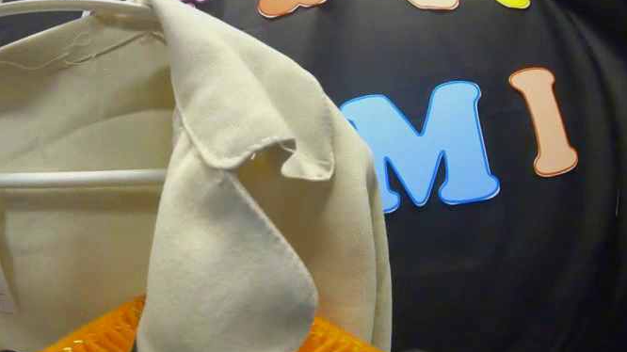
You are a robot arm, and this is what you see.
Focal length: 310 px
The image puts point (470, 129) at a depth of 636 millimetres.
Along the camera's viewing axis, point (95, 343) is 68 millimetres out.
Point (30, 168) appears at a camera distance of 88 millimetres.
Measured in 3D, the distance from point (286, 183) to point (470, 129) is 657 millimetres.
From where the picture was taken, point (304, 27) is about 738 millimetres away.
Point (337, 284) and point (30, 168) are 151 millimetres apart.
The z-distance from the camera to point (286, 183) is 119 millimetres.
